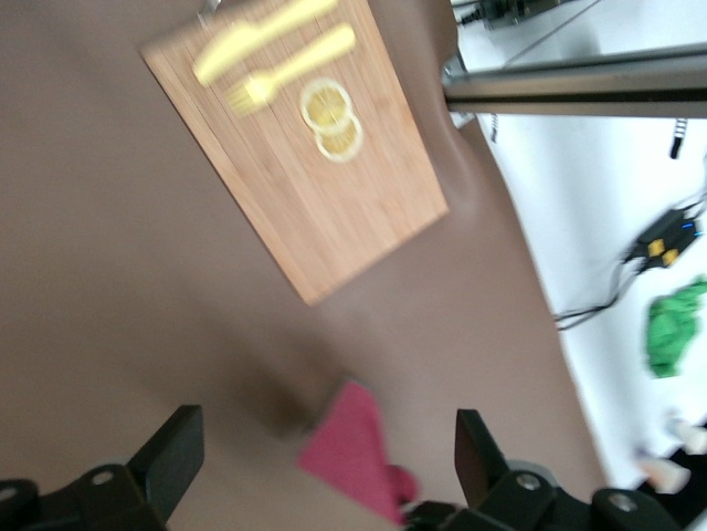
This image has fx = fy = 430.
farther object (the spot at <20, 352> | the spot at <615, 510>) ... spot at <20, 352>
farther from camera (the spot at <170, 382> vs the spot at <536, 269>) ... spot at <536, 269>
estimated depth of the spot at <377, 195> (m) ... 0.56
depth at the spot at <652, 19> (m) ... 0.66
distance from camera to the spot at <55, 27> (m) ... 0.38
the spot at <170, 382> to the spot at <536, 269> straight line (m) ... 0.59
